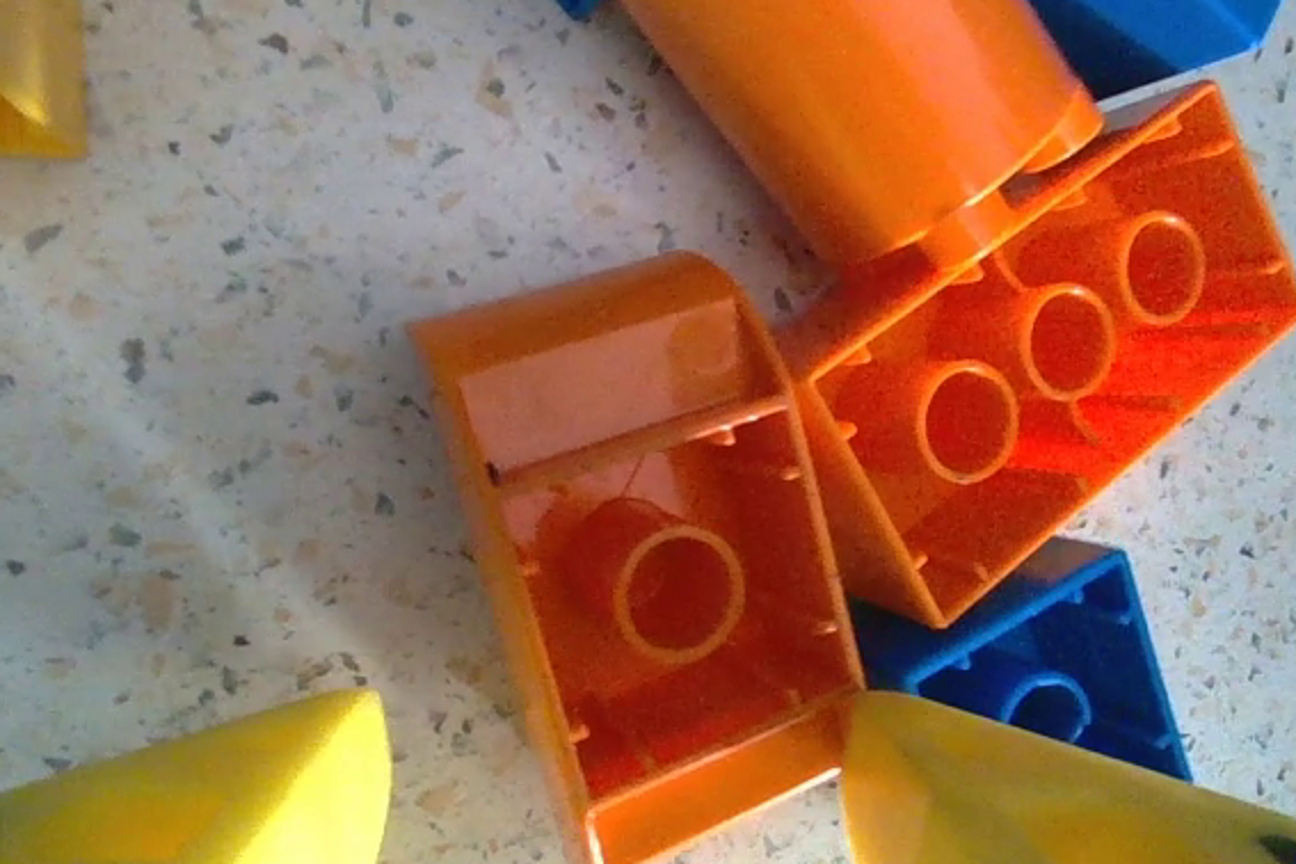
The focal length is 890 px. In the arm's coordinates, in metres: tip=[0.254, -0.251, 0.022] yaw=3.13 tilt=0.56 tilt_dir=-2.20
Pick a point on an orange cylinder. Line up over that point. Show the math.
Orange cylinder: at (851, 37)
Spot straight below the gripper: (610, 739)
Error right in the picture ≈ 0.017 m
Error up in the picture ≈ 0.069 m
Picture right, in the arm's axes = (cos(yaw), sin(yaw)) = (cos(3.13), sin(3.13)) = (-1.000, 0.012)
Picture up, in the arm's axes = (-sin(yaw), cos(yaw)) = (-0.012, -1.000)
Move = error right × picture right + error up × picture up = 0.017 × (-1.000, 0.012) + 0.069 × (-0.012, -1.000) = (-0.018, -0.069) m
New position = tip + move = (0.254, -0.251) + (-0.018, -0.069) = (0.236, -0.320) m
Distance to move = √((-0.018)² + (-0.069)²) = 0.071 m
Lined up before moving (within 0.02 m)? 0.071 ≥ 0.02, so no
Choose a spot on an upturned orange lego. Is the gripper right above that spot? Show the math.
Upturned orange lego: at (657, 554)
Spot straight below the gripper: (610, 739)
Error right in the picture ≈ 0.005 m
Error up in the picture ≈ 0.020 m
Picture right, in the arm's axes = (cos(yaw), sin(yaw)) = (cos(3.13), sin(3.13)) = (-1.000, 0.012)
Picture up, in the arm's axes = (-sin(yaw), cos(yaw)) = (-0.012, -1.000)
Move = error right × picture right + error up × picture up = 0.005 × (-1.000, 0.012) + 0.020 × (-0.012, -1.000) = (-0.005, -0.020) m
New position = tip + move = (0.254, -0.251) + (-0.005, -0.020) = (0.249, -0.271) m
Distance to move = √((-0.005)² + (-0.020)²) = 0.021 m
Lined up (within 0.02 m)? 0.021 ≥ 0.02, so no
